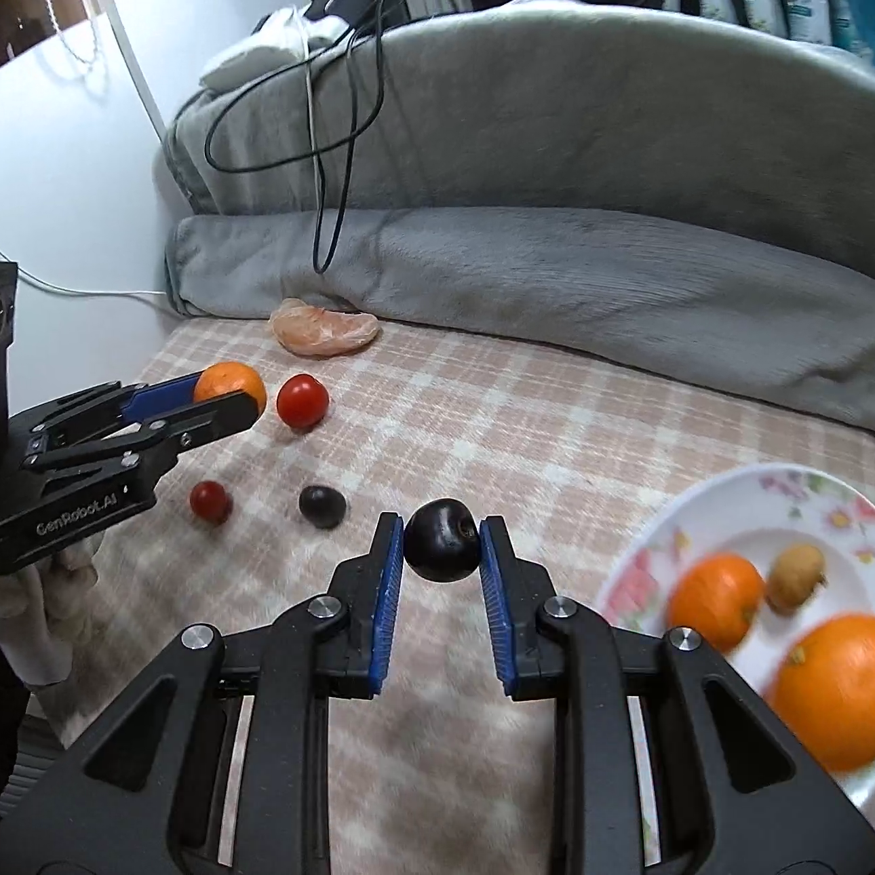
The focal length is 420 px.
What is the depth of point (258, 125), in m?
0.259
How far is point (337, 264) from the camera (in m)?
0.287
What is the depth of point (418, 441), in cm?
22.9
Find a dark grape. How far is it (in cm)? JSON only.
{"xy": [442, 548], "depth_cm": 10.9}
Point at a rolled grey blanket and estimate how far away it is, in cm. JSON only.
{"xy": [570, 279], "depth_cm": 21.4}
